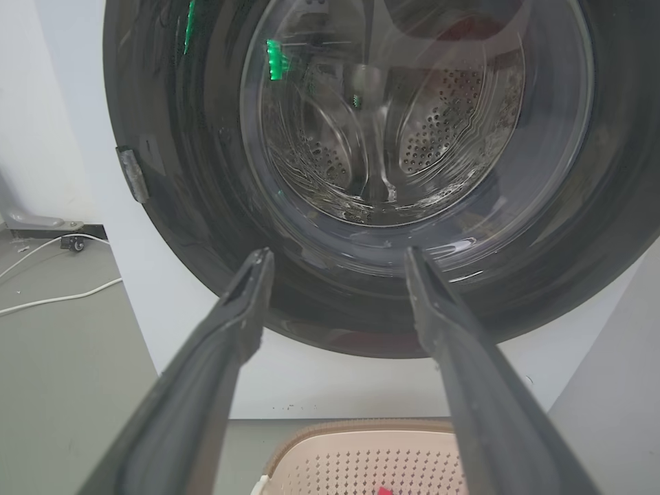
Range to the spot at (249, 416)? Use a full sentence.
The spot at (249, 416) is at a depth of 53.9 cm.

Check whether the distance from the camera to the spot at (330, 20) exceeds 22 cm. Write 1 for yes and 0 for no.
1

Next: the spot at (189, 193) or the spot at (27, 18), which is closer to the camera? Use a full sentence.
In the comparison between the spot at (189, 193) and the spot at (27, 18), the closer to the camera is the spot at (189, 193).

